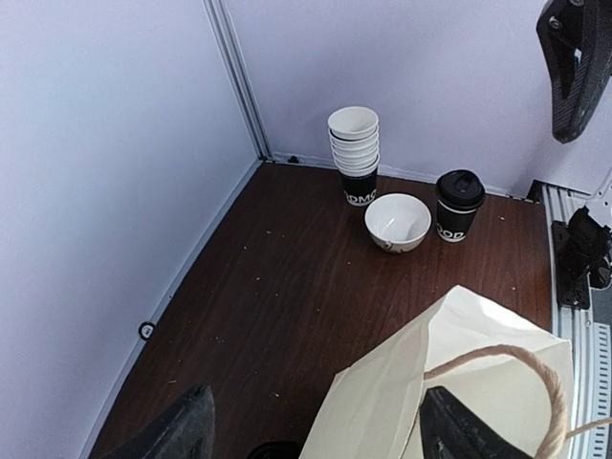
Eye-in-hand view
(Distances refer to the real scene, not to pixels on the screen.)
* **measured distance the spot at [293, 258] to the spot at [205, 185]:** 26.9cm
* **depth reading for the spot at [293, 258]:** 61.5cm
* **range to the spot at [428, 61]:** 52.6cm
